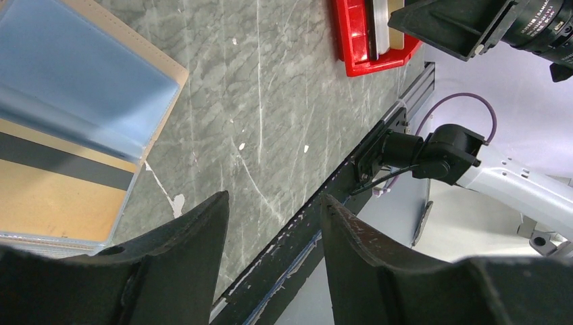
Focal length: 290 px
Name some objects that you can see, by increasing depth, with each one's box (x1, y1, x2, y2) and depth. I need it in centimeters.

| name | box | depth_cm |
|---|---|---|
| cardboard box | [0, 0, 189, 254] | 17.1 |
| red plastic tray | [333, 0, 422, 77] | 31.8 |

